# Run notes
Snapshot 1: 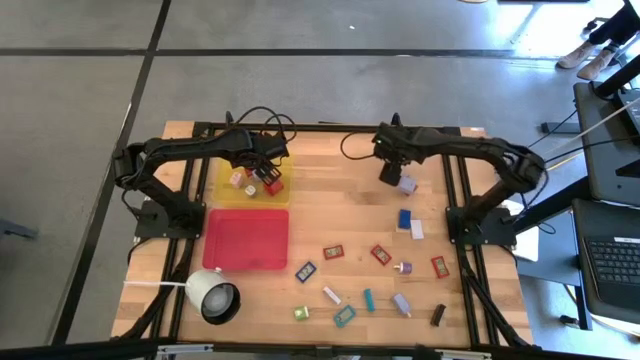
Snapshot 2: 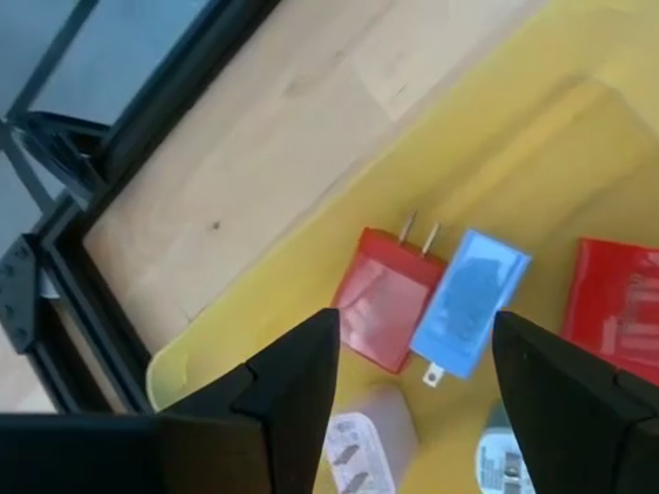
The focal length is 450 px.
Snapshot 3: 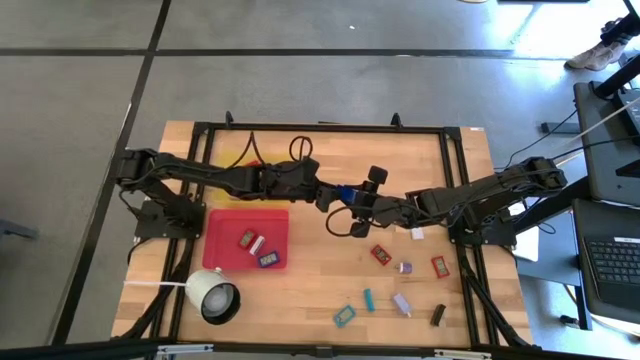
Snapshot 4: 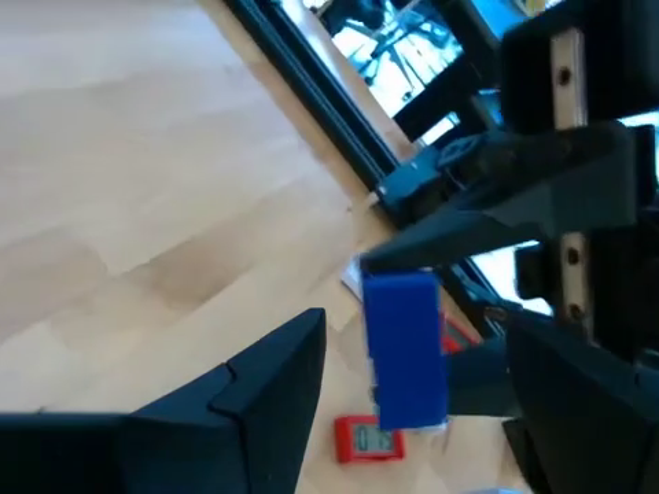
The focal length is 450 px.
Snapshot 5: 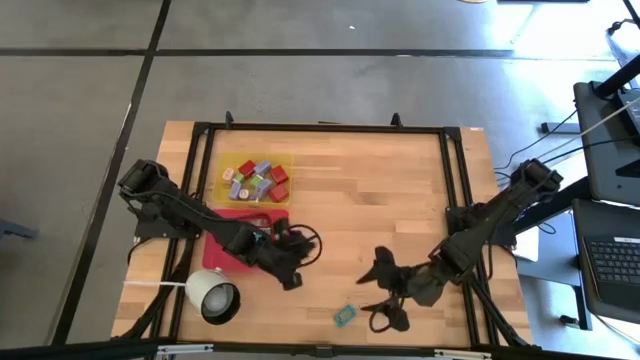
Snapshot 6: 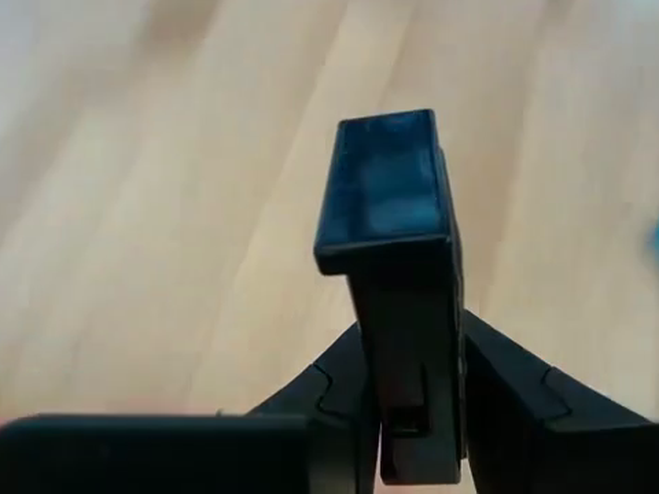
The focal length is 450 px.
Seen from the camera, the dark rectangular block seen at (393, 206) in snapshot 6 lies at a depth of six centimetres.
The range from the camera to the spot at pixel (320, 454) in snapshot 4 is thirty-four centimetres.
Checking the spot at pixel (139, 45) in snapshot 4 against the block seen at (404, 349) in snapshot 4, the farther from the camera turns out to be the spot at pixel (139, 45) in snapshot 4.
